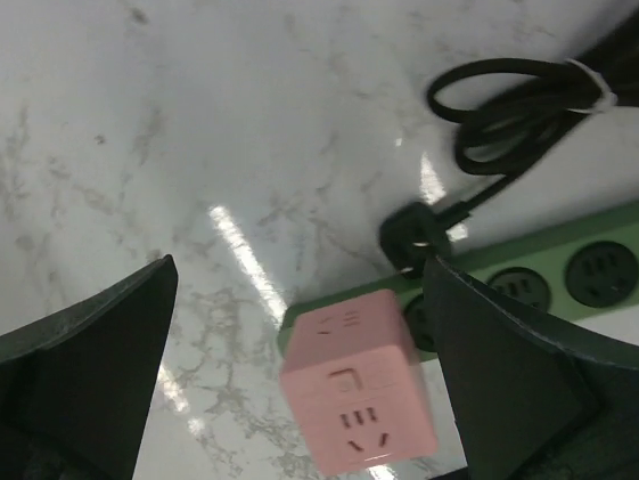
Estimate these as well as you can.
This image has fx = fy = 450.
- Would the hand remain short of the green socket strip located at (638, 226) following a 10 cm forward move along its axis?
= no
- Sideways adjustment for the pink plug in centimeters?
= right 2.4
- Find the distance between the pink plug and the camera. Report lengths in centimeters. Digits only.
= 19.7
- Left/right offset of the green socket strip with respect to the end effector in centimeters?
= right 17.3
